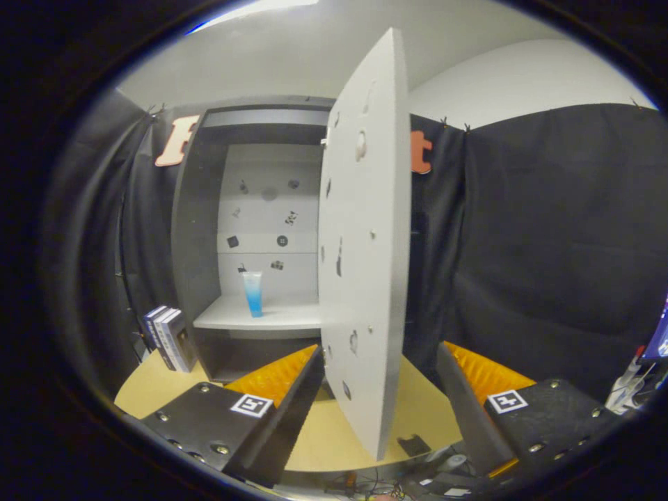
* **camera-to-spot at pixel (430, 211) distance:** 105.7 centimetres
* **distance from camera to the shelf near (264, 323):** 51.4 centimetres
